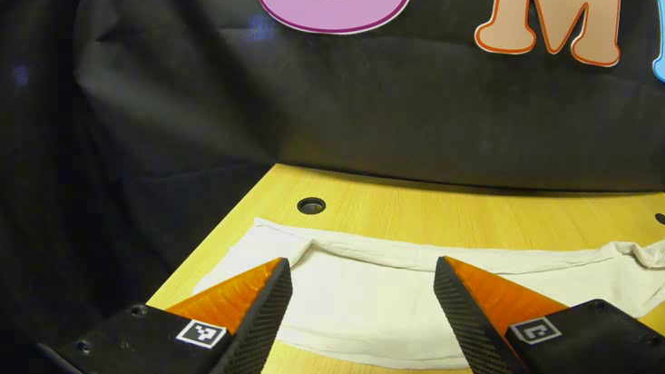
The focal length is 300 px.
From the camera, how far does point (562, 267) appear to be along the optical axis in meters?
0.331

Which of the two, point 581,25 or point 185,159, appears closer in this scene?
point 581,25

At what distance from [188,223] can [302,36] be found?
607 mm

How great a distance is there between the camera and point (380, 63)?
41.5 cm

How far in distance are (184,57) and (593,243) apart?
2.829ft

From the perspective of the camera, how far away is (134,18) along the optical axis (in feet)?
1.292

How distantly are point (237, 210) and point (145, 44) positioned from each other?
0.426m

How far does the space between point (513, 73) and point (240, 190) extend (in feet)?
2.047

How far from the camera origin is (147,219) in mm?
717

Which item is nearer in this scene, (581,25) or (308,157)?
(581,25)

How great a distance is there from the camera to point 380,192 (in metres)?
0.559

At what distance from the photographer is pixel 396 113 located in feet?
1.543

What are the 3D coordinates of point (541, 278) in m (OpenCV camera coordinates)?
(0.298, 0.173, 0.333)

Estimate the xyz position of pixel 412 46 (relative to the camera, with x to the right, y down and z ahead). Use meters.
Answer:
(0.120, -0.239, 0.380)

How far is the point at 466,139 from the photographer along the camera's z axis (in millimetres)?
466

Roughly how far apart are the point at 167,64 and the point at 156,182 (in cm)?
33.7

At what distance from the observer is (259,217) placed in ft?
1.675

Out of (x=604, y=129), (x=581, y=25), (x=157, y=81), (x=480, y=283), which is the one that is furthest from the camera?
(x=157, y=81)

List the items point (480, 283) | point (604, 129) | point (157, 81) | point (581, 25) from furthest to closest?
point (157, 81), point (604, 129), point (581, 25), point (480, 283)

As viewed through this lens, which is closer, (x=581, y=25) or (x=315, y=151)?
(x=581, y=25)

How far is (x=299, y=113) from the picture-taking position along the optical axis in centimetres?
52.2

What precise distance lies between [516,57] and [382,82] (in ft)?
0.750

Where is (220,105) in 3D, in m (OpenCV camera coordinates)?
(-0.231, -0.177, 0.538)
